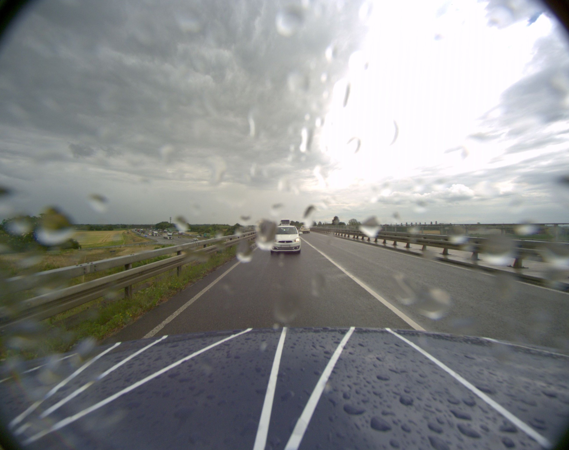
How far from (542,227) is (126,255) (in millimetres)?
81624

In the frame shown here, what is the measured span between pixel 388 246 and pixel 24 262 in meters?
79.5

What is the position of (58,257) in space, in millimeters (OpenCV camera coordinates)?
(-63370, 8483, 55766)

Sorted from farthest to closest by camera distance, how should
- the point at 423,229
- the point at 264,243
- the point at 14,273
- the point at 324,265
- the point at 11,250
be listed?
the point at 11,250, the point at 14,273, the point at 264,243, the point at 423,229, the point at 324,265

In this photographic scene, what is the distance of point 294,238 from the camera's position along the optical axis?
11.1 m

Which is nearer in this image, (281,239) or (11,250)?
(281,239)

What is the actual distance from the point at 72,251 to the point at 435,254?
95.6 metres

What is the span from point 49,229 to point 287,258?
103 metres

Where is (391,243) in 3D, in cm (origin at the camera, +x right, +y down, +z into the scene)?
(811, 122, 1529)

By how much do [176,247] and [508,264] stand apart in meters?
74.3

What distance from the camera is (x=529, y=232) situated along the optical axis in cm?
828

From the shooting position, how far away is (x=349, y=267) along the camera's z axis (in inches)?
298

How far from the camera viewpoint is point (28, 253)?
58.8 meters

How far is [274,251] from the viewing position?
10167mm

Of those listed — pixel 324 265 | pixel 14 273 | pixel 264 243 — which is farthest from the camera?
pixel 14 273

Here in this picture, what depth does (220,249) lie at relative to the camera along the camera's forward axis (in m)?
9.22

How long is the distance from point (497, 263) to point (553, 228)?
8.48ft

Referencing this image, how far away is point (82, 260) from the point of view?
178 feet

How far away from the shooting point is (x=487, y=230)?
10.1 metres

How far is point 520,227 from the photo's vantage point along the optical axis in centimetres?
858

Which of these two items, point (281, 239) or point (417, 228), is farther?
point (417, 228)

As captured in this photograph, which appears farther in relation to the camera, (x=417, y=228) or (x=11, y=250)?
(x=11, y=250)

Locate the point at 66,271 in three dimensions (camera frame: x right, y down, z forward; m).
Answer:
(-52.20, 10.57, 47.62)
